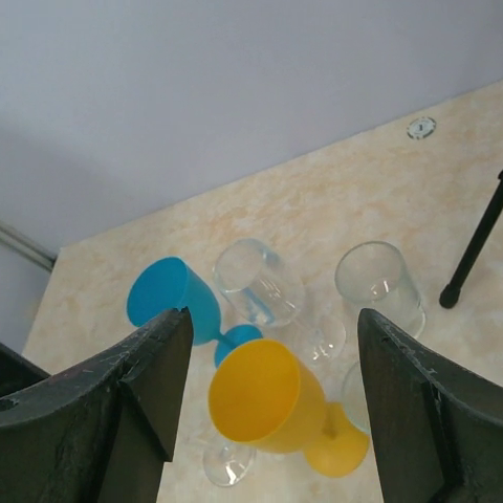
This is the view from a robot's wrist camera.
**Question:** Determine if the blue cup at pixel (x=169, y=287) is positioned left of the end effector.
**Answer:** yes

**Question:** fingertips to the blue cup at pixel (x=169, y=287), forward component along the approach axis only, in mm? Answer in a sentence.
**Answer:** Projected onto the approach axis, the distance from the fingertips to the blue cup at pixel (x=169, y=287) comes to 222 mm.

